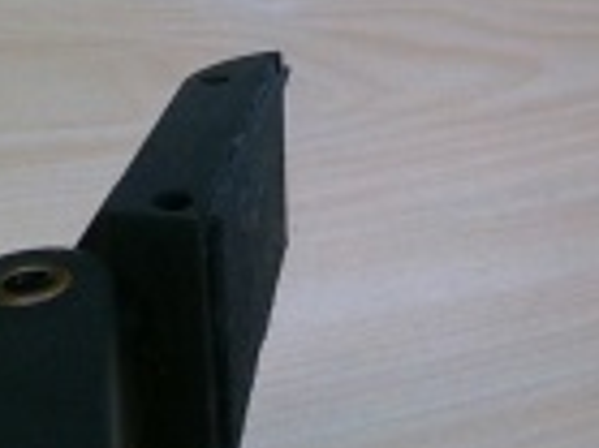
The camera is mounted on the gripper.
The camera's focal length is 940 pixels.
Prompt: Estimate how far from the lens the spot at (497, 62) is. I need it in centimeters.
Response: I'd say 28.5 centimeters.

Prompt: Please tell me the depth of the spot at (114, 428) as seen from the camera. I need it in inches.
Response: Around 2.5 inches.

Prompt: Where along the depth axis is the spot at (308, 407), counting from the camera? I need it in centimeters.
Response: It's about 20.8 centimeters away.

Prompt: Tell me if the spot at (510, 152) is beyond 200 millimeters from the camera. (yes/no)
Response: yes

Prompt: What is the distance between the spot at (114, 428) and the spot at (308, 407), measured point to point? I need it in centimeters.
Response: Somewhere around 14.7 centimeters.

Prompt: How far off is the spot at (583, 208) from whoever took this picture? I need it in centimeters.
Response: About 25.7 centimeters.

